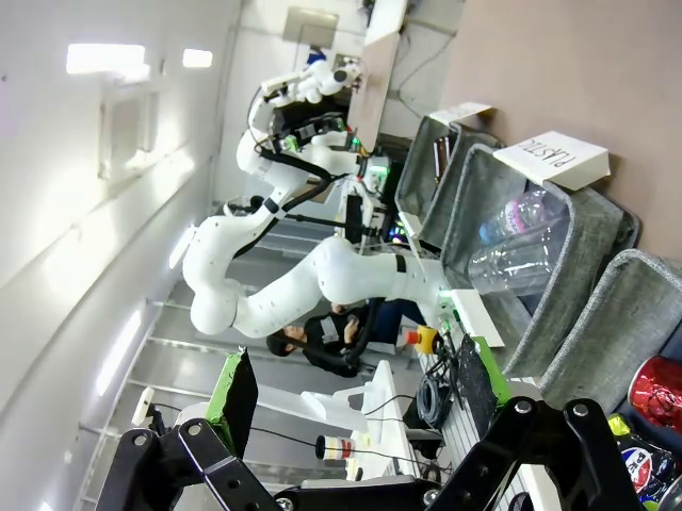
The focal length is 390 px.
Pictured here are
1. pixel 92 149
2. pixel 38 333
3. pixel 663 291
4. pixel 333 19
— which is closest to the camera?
pixel 663 291

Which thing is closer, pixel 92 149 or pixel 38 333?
pixel 38 333

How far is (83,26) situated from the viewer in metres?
1.81

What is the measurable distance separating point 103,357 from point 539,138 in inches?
133.53

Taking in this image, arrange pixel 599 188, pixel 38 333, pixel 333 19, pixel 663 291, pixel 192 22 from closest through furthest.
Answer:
pixel 663 291 < pixel 599 188 < pixel 38 333 < pixel 192 22 < pixel 333 19

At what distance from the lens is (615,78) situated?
1.151ft

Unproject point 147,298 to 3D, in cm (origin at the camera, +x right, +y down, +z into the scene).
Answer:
(-196.3, 35.1, 360.2)

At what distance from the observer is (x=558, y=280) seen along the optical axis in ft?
1.09

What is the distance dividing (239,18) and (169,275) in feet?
12.05

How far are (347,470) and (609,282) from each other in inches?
55.34

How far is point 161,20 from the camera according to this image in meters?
2.83

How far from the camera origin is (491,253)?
55.0 centimetres

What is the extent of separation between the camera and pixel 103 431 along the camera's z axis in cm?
240.7

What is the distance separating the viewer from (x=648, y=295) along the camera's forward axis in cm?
26.8

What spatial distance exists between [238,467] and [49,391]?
9.493ft

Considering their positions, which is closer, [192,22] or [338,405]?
[338,405]

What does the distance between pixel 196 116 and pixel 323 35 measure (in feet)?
7.24

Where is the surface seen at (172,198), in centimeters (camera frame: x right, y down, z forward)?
(-185.7, -71.7, 395.6)

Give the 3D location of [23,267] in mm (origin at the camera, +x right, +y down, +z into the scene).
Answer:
(-1887, 23, 1765)

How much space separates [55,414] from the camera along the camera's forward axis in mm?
2075

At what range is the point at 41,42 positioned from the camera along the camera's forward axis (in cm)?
147.2

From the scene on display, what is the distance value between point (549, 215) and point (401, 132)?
6.671ft
